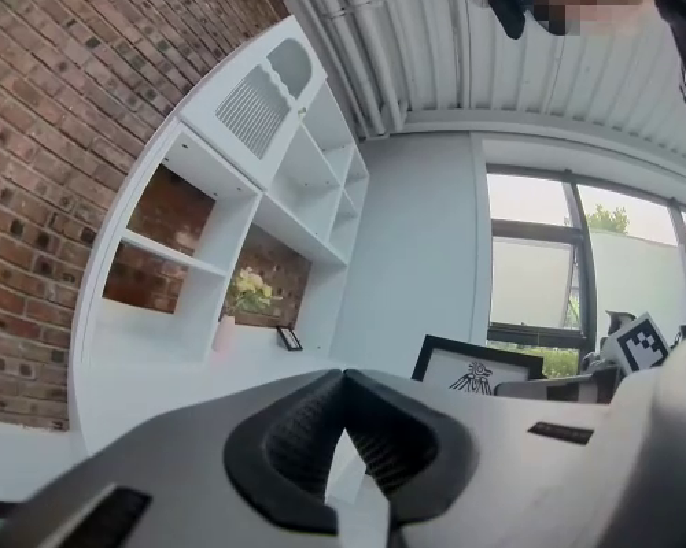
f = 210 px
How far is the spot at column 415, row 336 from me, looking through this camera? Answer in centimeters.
117.7 centimeters

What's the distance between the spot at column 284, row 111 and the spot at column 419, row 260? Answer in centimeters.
110.8 centimeters

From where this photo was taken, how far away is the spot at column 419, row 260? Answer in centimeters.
129.3 centimeters

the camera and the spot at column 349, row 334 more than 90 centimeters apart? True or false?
True

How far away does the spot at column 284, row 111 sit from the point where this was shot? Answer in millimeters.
527 millimeters

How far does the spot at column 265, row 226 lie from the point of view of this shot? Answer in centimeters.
81.8 centimeters

